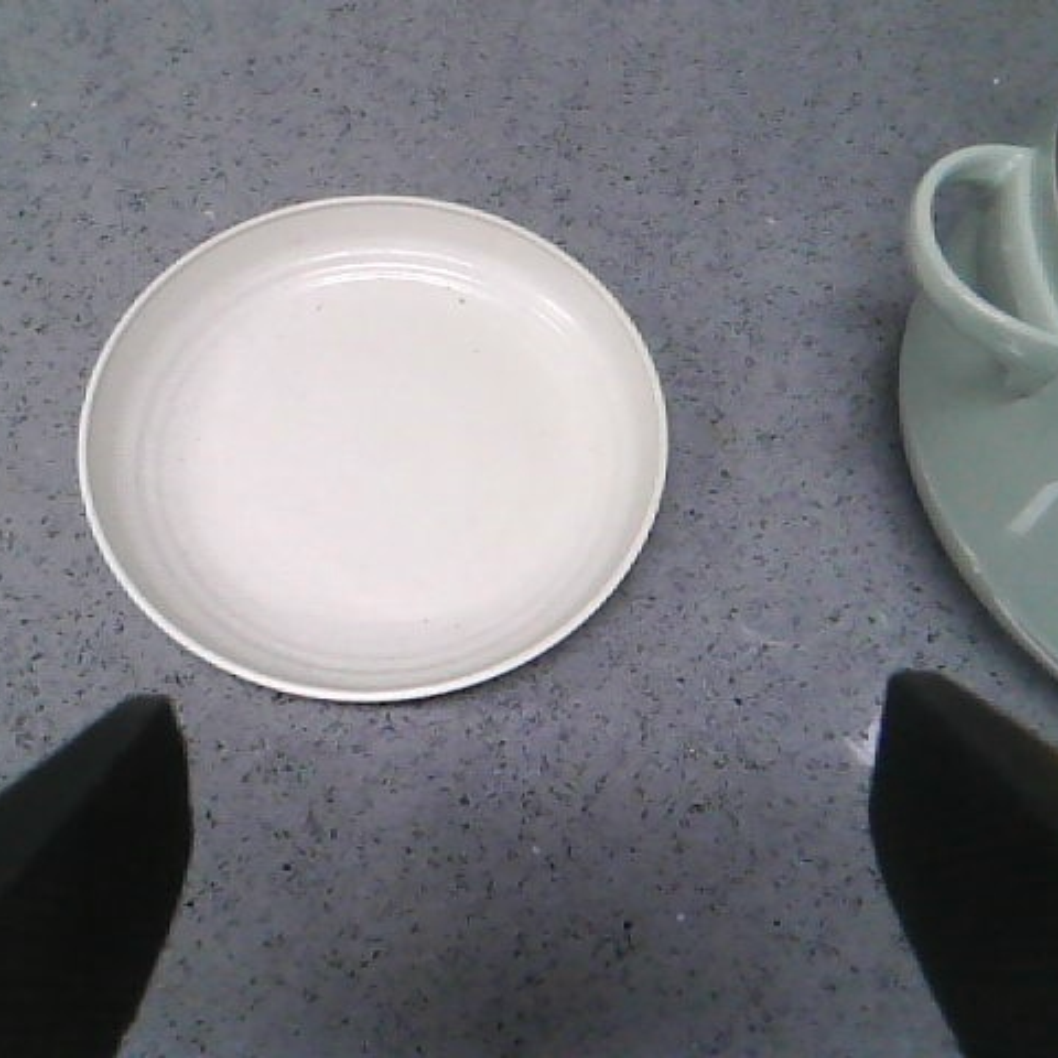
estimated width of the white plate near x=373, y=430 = 19.4 cm
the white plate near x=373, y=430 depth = 39.2 cm
